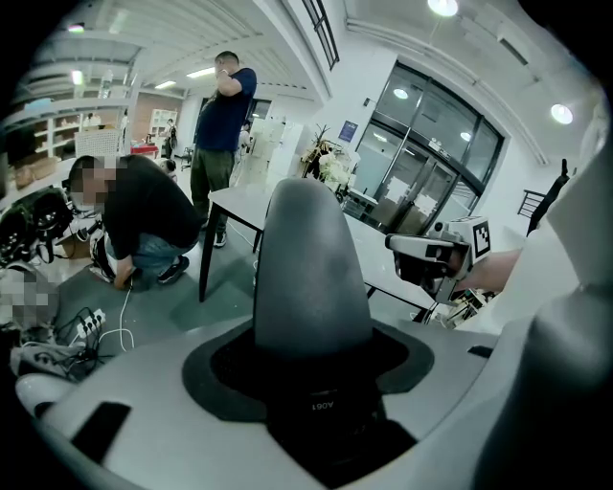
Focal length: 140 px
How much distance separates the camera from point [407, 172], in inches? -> It's roughly 114.0 in from the lens.
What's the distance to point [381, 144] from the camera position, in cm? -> 281.1 cm from the camera.
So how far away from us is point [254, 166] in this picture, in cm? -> Depth: 313.1 cm.
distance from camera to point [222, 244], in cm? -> Somewhere near 128.4 cm.
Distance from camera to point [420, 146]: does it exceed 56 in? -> Yes
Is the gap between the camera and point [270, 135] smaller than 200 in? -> Yes
